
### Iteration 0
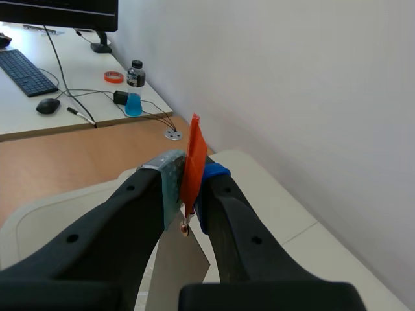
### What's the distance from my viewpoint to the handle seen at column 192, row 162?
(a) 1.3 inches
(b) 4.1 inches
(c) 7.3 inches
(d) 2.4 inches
(b)

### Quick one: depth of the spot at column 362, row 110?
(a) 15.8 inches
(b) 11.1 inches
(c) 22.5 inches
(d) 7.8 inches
(c)

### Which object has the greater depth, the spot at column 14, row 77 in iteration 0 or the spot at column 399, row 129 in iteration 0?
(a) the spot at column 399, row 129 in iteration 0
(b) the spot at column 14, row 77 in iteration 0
(b)


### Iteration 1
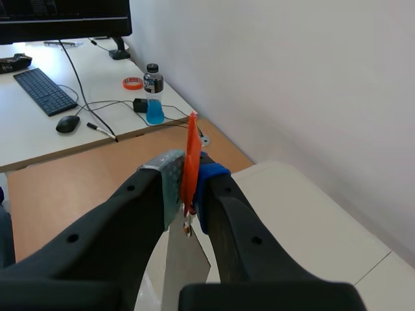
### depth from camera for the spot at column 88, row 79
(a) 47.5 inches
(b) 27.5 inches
(a)

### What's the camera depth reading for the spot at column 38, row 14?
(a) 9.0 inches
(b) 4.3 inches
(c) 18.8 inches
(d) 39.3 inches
(d)

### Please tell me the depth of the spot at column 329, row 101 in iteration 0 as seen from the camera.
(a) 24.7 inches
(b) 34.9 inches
(a)

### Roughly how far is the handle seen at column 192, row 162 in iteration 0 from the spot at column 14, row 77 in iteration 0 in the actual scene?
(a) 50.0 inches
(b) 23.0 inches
(a)

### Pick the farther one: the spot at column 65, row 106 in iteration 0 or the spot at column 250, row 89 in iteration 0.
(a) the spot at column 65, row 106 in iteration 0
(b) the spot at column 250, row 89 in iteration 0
(a)

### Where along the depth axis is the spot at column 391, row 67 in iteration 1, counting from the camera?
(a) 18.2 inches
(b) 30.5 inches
(a)

